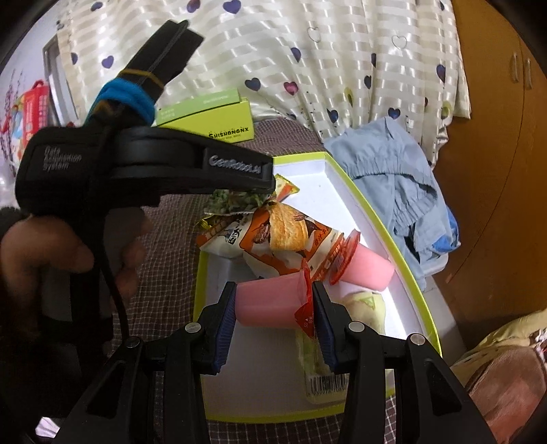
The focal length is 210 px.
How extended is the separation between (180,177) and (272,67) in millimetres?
595

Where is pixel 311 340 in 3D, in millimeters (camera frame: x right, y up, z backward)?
(24, -68, -118)

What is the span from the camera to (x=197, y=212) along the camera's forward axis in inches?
10.54

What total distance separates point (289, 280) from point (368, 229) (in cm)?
12.0

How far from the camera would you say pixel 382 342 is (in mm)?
62

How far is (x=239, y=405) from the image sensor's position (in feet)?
0.339

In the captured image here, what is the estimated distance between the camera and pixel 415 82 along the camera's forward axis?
16.43 inches

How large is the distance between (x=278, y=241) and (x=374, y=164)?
1.390 feet

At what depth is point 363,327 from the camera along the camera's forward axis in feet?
0.235

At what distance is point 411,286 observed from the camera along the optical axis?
0.401 feet

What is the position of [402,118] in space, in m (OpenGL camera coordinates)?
(0.435, 0.382, -0.532)

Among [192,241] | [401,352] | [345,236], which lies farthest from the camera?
[192,241]

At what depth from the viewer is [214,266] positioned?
0.178 m

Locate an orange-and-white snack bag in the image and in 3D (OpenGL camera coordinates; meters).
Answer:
(273, 235), at (0.000, -0.002, -0.140)

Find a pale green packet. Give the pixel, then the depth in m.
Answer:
[362, 307], 0.128 m

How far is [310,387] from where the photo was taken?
3.92 inches

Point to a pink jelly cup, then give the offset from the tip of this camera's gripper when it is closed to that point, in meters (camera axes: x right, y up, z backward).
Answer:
[267, 301], offset (-0.004, 0.003, 0.030)

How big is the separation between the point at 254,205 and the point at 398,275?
123 mm

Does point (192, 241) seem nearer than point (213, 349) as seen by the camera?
No

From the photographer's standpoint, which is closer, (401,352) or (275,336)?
(401,352)
